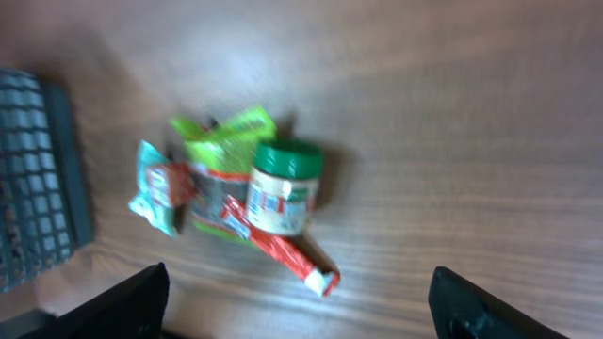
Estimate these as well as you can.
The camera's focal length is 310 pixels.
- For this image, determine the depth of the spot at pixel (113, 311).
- Around 2.7 inches.
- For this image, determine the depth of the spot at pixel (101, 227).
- Around 22.4 inches.
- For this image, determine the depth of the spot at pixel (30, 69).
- Around 23.8 inches.
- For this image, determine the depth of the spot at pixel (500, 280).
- Around 10.3 inches.
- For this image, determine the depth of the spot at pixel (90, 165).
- Around 21.7 inches.
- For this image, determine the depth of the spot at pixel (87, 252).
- Around 24.1 inches.
